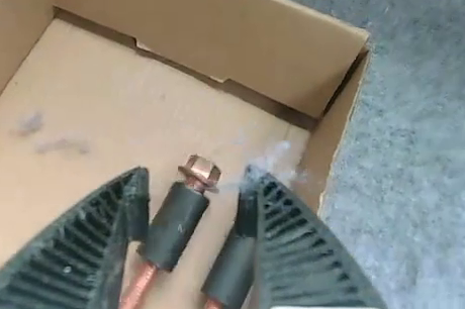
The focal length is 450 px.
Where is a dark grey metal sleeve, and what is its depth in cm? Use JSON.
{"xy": [174, 223], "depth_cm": 18.4}
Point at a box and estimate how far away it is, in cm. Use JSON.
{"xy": [111, 56], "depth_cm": 23.7}
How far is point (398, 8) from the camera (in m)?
0.265
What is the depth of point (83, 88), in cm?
22.8
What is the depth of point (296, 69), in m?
0.209
